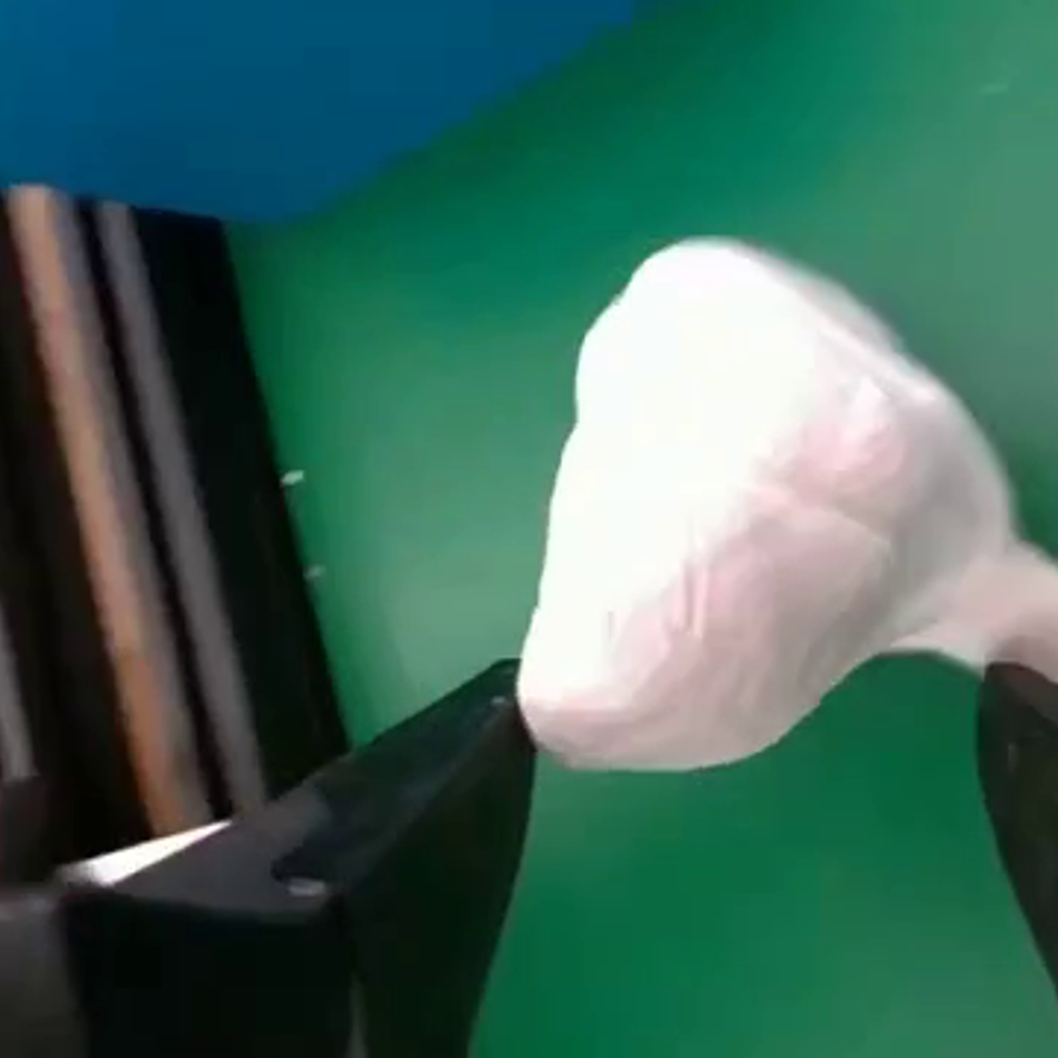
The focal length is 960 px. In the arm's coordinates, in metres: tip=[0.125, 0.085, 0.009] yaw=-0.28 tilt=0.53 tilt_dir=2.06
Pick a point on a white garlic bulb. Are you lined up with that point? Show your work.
White garlic bulb: at (765, 504)
Spot straight below the gripper: (728, 705)
Error right in the image: about 0.007 m
Error up in the image: about 0.023 m
Image right, in the arm's axes = (cos(yaw), sin(yaw)) = (cos(-0.28), sin(-0.28)) = (0.961, -0.276)
Image up, in the arm's axes = (-sin(yaw), cos(yaw)) = (0.276, 0.961)
Move = error right * image right + error up * image up = 0.007 * (0.961, -0.276) + 0.023 * (0.276, 0.961) = (0.013, 0.020) m
Target = tip + move = (0.125, 0.085) + (0.013, 0.020) = (0.138, 0.105) m
Distance to move = sqrt(0.013^2 + 0.020^2) = 0.024 m
Lined up (within 0.02 m)? 0.024 >= 0.02, so no
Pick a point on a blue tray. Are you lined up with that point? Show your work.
Blue tray: at (133, 60)
Spot straight below the gripper: (728, 705)
Error right in the image: about -0.065 m
Error up in the image: about 0.076 m
Image right, in the arm's axes = (cos(yaw), sin(yaw)) = (cos(-0.28), sin(-0.28)) = (0.961, -0.276)
Image up, in the arm's axes = (-sin(yaw), cos(yaw)) = (0.276, 0.961)
Move = error right * image right + error up * image up = -0.065 * (0.961, -0.276) + 0.076 * (0.276, 0.961) = (-0.041, 0.091) m
Target = tip + move = (0.125, 0.085) + (-0.041, 0.091) = (0.084, 0.176) m
Distance to move = sqrt((-0.041)^2 + 0.091^2) = 0.100 m
Lined up (within 0.02 m)? 0.100 >= 0.02, so no
